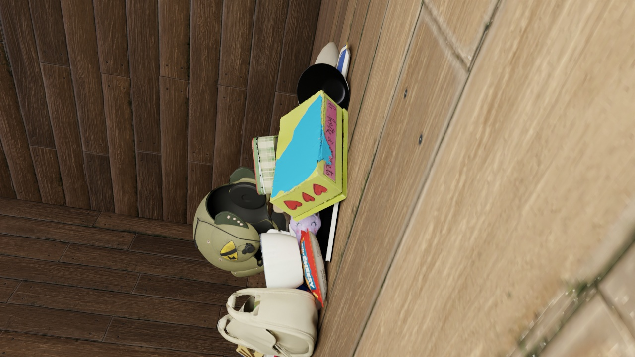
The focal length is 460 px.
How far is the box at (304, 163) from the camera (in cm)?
83.4
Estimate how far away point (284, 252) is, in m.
0.930
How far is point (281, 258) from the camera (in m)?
0.785
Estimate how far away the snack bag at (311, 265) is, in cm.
82.0
